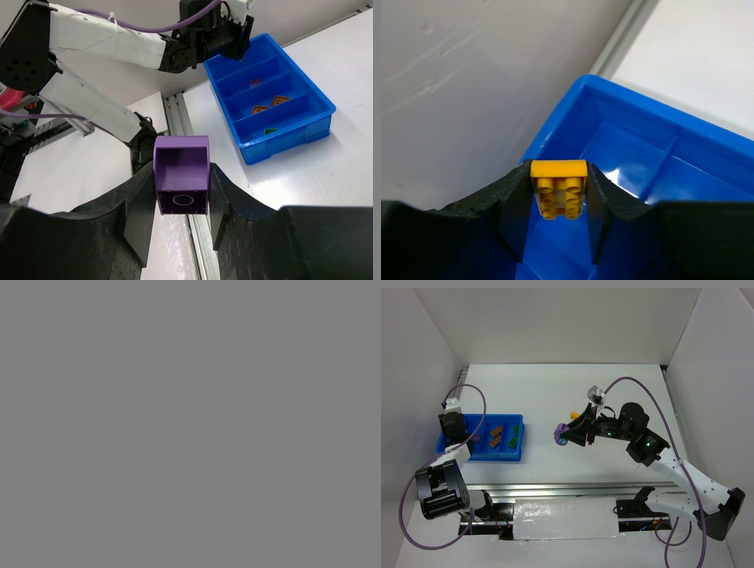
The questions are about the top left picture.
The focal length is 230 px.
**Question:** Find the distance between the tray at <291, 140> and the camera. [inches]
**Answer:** 19in

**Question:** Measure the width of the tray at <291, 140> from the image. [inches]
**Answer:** 8in

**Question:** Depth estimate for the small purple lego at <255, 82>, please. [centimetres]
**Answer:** 63cm

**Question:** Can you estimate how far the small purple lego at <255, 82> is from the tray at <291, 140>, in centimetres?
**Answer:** 22cm

